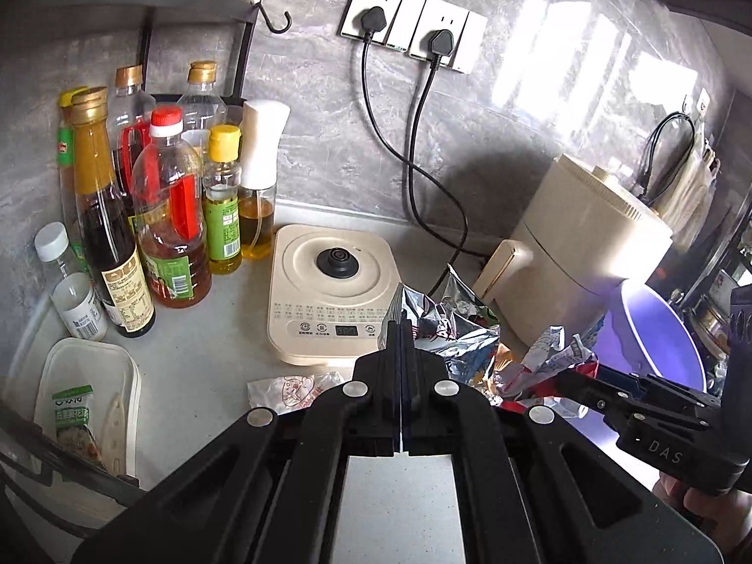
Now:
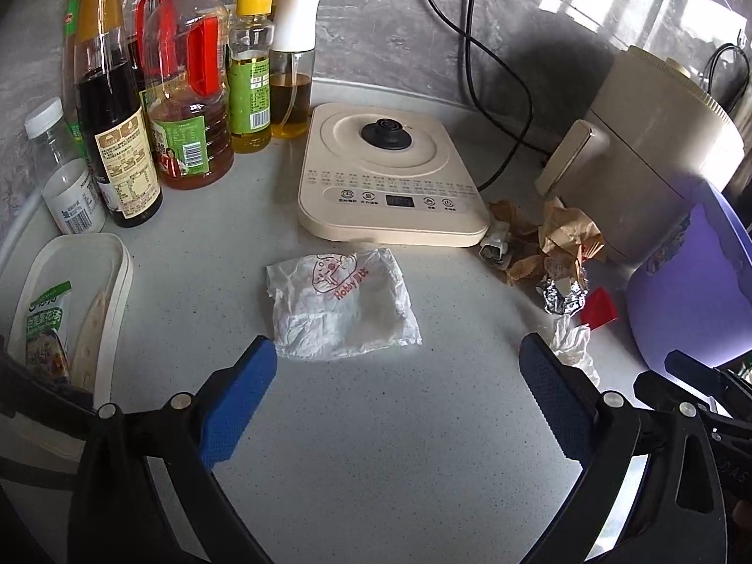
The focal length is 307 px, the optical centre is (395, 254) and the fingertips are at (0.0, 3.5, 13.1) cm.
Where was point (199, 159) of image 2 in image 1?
[185, 287]
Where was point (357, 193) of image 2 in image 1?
[313, 325]
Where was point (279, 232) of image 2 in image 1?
[254, 353]
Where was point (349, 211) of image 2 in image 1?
[307, 343]
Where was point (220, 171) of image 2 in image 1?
[202, 293]
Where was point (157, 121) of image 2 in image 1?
[148, 255]
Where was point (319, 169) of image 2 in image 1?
[282, 301]
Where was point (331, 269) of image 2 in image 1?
[295, 388]
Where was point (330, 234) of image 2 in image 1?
[293, 361]
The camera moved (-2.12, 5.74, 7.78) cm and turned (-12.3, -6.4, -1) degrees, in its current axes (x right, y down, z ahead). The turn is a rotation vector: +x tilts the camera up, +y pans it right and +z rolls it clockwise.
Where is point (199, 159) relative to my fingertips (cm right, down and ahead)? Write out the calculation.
Match in image 1: (185, 287)
Lens distortion: too large to triangulate
Depth ≈ 23.2 cm
Right of the camera ≈ -18.1 cm
Down from the camera ≈ -8.9 cm
Offset = (right, down, depth) - fingertips = (-18.1, -8.9, 23.2) - (0.0, 3.5, 13.1) = (-18.1, -12.4, 10.1) cm
Between the fingers? no
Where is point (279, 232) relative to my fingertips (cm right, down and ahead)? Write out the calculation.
Match in image 1: (254, 353)
Lens distortion: too large to triangulate
Depth ≈ 24.8 cm
Right of the camera ≈ -9.9 cm
Down from the camera ≈ -1.9 cm
Offset = (right, down, depth) - fingertips = (-9.9, -1.9, 24.8) - (0.0, 3.5, 13.1) = (-9.9, -5.4, 11.7) cm
Between the fingers? no
